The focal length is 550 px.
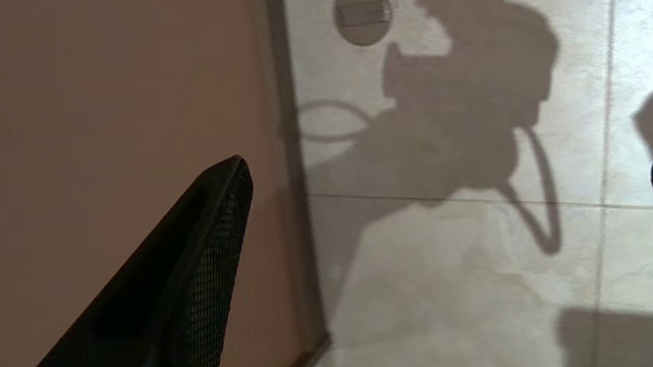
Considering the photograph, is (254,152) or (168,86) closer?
(168,86)

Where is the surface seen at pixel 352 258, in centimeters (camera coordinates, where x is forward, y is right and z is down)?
(60.4, 3.0, 8.2)

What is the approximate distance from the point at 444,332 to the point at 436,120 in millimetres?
231

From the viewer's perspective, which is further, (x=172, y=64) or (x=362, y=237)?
(x=362, y=237)

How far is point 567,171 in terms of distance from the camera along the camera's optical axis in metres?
0.479

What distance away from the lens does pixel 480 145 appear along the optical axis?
0.509 meters

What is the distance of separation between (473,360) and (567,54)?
1.088ft

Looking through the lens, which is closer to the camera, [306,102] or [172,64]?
[172,64]

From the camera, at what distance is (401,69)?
1.715ft

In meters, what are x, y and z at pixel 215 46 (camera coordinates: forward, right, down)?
(0.466, -0.088, -0.112)

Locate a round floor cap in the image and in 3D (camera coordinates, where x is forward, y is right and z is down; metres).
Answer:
[362, 12], at (0.524, 0.036, -0.162)

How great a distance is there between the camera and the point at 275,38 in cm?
54.7

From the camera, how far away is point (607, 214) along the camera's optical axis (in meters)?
0.474

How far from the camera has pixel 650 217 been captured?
0.457 meters

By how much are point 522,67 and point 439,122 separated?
0.303ft

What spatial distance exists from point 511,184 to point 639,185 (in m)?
0.113

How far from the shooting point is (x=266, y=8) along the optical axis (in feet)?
1.746

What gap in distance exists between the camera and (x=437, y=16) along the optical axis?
1.621ft
